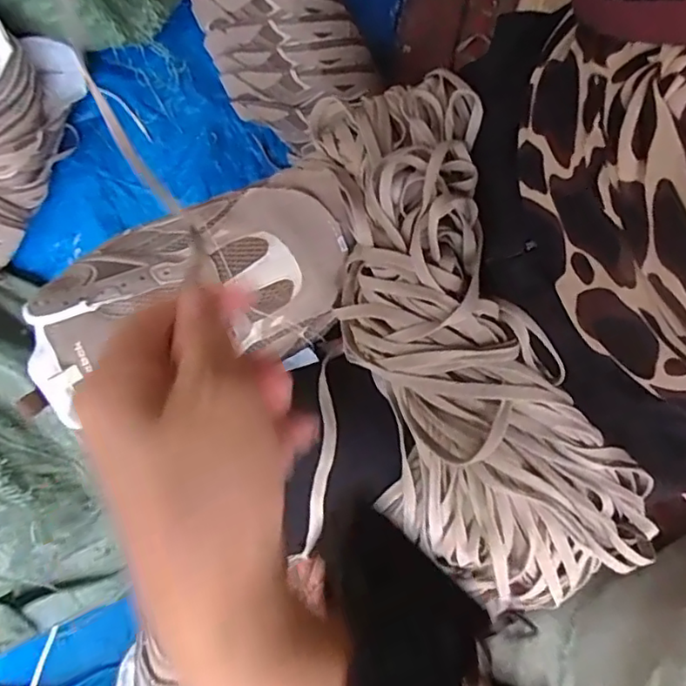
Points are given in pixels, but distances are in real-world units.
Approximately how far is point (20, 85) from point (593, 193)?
2.698 feet

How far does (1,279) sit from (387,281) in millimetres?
799

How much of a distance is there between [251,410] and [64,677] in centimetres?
91.7

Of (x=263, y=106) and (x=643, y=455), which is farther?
(x=263, y=106)

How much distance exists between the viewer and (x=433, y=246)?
321mm

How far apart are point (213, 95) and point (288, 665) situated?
92.1 centimetres

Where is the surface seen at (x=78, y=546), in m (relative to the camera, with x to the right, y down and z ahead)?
(-0.381, 0.288, 0.896)

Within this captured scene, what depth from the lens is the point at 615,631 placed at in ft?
2.235

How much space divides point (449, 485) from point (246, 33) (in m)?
0.694

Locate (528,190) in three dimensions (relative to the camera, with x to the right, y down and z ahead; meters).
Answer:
(0.096, -0.080, 0.290)

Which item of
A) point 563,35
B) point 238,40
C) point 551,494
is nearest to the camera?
point 563,35

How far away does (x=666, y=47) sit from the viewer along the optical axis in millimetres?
167

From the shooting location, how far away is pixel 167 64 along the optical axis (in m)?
0.891

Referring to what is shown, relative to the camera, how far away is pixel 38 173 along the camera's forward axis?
876mm

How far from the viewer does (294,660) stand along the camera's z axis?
0.169m

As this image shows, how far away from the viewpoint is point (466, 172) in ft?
1.160

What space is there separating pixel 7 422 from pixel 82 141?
0.454 meters

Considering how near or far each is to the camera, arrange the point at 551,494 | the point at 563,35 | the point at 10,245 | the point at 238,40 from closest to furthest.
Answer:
the point at 563,35, the point at 551,494, the point at 238,40, the point at 10,245

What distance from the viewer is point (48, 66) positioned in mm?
867

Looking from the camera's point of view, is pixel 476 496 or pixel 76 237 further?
pixel 76 237

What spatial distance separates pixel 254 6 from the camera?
772 millimetres

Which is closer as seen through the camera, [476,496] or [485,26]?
[476,496]

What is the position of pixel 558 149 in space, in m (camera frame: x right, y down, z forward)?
(0.102, -0.092, 0.264)
